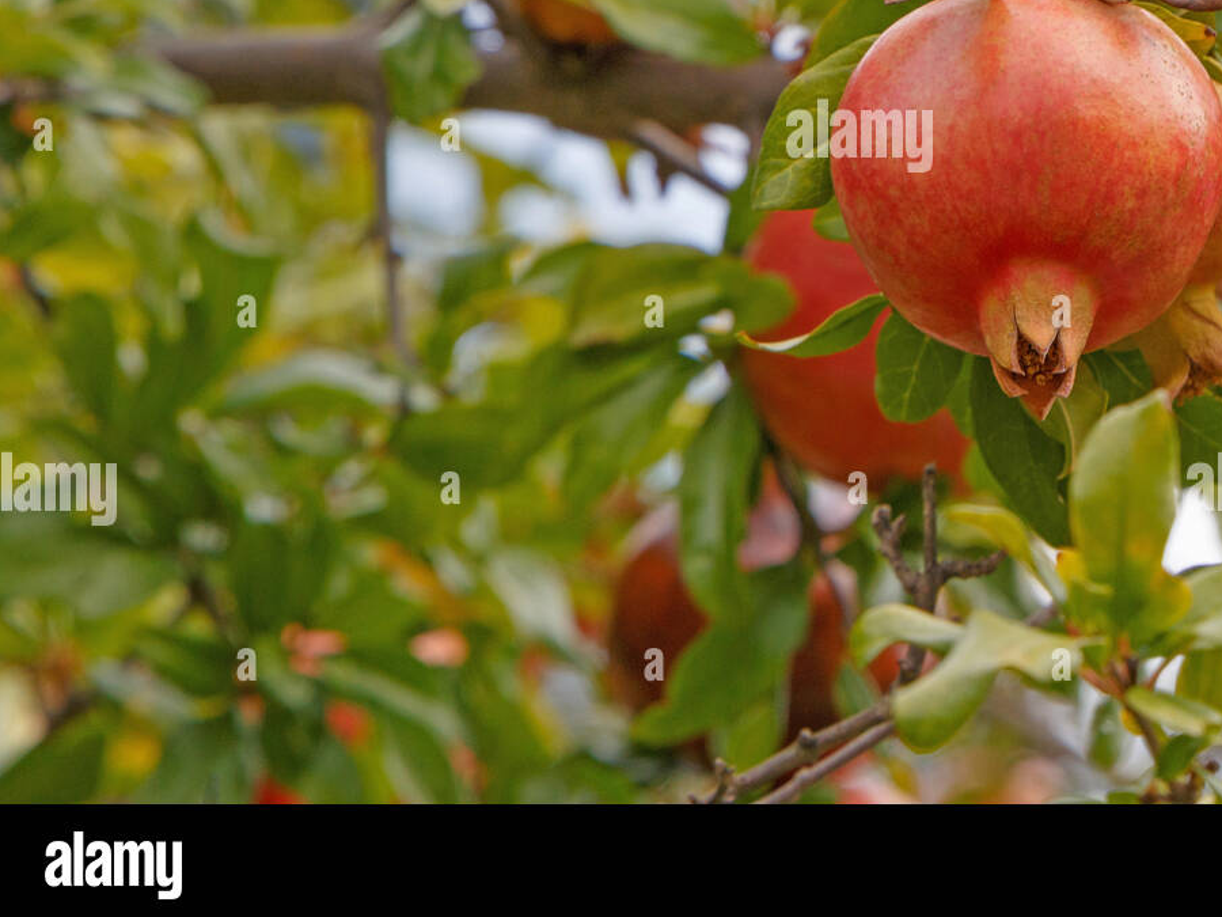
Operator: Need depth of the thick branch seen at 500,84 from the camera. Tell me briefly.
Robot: Around 0.946 m.
